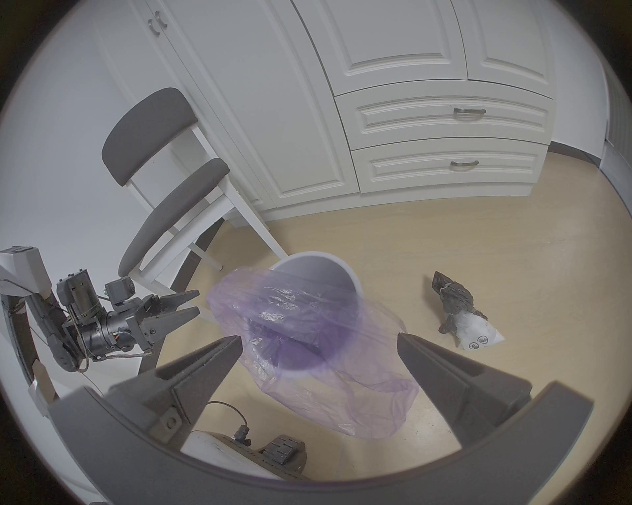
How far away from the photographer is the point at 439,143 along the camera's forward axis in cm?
41.0

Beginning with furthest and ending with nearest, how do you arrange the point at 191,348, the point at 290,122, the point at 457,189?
1. the point at 191,348
2. the point at 457,189
3. the point at 290,122

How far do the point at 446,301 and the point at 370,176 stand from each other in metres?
0.48

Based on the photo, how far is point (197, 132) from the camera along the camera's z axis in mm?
462

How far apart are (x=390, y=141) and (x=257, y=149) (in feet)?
1.54

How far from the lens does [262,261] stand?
75.2 cm

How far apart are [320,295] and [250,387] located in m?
0.45

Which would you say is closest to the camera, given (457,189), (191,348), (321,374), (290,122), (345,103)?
(321,374)

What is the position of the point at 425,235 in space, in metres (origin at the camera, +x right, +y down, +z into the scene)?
(0.380, -0.063, 0.528)

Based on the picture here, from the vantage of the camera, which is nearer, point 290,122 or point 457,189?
point 290,122

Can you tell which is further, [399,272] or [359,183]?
[359,183]

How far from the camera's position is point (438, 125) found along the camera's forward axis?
14.41 inches

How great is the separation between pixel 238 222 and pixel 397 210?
2.830 ft

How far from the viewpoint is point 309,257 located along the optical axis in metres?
0.34

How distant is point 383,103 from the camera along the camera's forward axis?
36.3 centimetres

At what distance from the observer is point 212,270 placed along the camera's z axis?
866 millimetres

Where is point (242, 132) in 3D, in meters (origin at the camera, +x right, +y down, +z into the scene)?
(-0.265, -0.435, 0.506)

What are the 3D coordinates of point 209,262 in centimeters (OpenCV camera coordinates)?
(-53.8, 4.4, 78.0)

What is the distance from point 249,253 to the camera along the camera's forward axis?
82.1 centimetres

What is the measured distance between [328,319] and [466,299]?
313 mm

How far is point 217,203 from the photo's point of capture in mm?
347

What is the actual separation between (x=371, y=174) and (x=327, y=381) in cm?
62.4

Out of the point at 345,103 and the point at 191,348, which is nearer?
the point at 345,103
